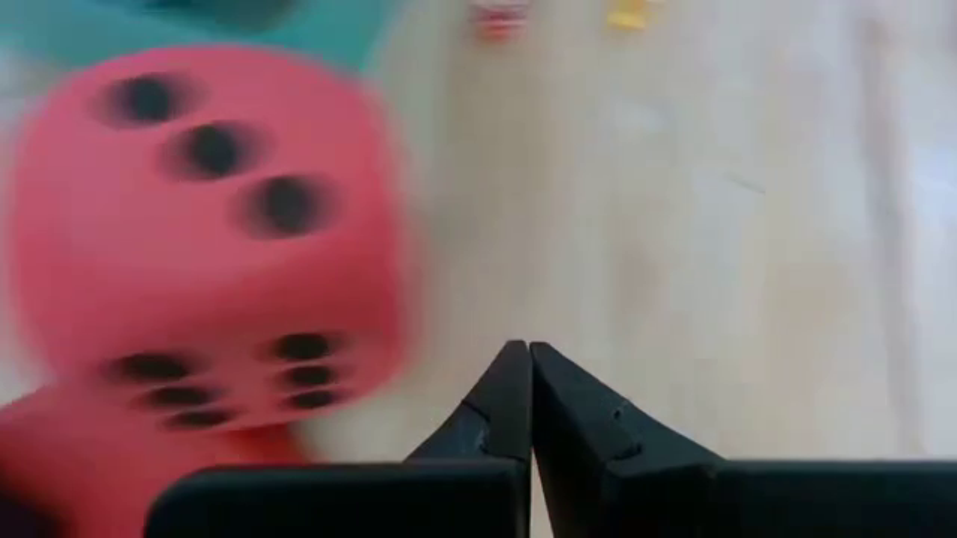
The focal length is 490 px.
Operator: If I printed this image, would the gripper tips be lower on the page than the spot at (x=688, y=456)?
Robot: no
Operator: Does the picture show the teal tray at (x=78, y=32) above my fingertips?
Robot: yes
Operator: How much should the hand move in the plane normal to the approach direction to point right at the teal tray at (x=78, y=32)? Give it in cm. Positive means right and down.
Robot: -16.5, -8.0
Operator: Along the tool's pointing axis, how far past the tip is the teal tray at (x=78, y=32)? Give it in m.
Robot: 0.107
